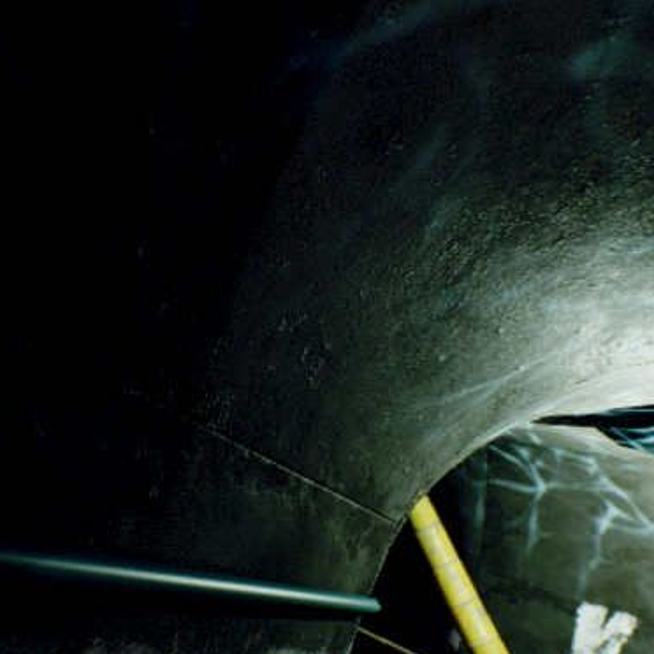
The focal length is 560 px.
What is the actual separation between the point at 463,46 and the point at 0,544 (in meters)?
1.93

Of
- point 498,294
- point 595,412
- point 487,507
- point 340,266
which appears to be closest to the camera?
point 340,266

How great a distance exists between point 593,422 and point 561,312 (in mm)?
2912

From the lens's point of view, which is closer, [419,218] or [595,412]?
[419,218]

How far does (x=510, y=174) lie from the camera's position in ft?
7.57

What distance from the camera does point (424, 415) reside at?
139 inches

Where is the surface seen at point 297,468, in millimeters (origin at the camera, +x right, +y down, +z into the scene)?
(-152, 721, 2791)

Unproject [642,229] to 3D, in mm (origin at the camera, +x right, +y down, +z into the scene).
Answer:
(1341, -398, 2790)

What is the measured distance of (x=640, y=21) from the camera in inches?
75.7

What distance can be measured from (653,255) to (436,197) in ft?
4.35

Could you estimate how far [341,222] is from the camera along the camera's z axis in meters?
2.10

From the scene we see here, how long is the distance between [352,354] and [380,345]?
0.17 meters

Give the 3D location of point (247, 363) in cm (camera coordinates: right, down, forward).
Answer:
(-32, 15, 219)

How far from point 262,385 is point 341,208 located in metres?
0.77

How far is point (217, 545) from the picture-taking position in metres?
2.39

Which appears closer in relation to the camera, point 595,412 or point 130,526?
point 130,526

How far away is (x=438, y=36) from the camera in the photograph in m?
1.76

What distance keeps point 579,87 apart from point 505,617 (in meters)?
7.52

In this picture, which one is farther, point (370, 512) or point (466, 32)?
point (370, 512)

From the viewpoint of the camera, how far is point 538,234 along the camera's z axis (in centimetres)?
266

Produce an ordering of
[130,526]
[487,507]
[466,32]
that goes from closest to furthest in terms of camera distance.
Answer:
[466,32]
[130,526]
[487,507]

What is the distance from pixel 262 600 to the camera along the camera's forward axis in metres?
2.56

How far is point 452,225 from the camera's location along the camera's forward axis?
2.41 meters
